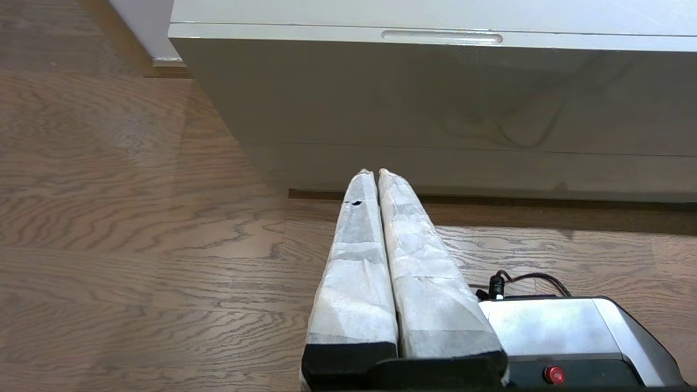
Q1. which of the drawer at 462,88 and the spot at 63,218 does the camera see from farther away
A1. the spot at 63,218

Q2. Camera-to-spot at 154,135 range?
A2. 1015 mm

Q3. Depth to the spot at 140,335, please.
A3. 876 mm

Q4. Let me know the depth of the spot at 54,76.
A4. 1077 mm

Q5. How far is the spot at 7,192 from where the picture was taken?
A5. 975 mm

